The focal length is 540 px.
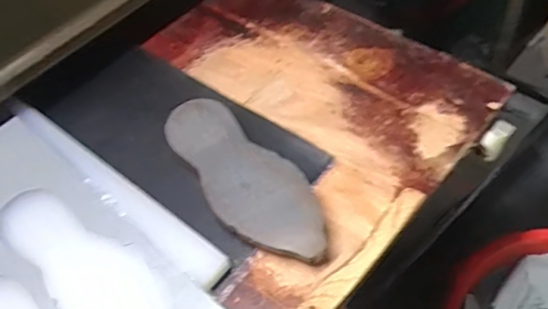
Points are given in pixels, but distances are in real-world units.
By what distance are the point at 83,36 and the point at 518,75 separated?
4.660 feet

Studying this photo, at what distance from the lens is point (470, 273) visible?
0.895 metres

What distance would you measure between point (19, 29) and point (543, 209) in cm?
102.4

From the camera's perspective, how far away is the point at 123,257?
1.921 ft

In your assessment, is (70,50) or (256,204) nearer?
(256,204)

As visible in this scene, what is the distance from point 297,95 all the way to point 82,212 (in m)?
0.314

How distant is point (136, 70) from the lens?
78.4 cm

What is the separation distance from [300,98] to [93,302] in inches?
14.40

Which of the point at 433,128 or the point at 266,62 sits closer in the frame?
the point at 433,128

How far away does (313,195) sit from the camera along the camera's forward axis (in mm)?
620

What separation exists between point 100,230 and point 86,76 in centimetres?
27.5

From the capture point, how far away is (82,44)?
2.392ft

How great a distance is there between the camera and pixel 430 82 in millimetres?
739

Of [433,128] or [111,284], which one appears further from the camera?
[433,128]

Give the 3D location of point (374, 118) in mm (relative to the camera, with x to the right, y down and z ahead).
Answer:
(131, -47, 710)

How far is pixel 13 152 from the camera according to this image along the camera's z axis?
66.6 cm

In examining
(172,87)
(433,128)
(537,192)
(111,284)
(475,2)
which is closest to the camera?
(111,284)

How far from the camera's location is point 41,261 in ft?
1.930

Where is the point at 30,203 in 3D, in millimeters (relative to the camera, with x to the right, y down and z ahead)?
(-281, 56, 626)

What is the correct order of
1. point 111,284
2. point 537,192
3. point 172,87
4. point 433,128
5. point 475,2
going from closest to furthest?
1. point 111,284
2. point 433,128
3. point 172,87
4. point 537,192
5. point 475,2

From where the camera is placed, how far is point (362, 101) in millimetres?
729

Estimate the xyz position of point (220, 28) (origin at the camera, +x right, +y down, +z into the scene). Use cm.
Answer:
(-8.4, -19.7, 84.9)

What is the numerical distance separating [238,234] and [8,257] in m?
0.251
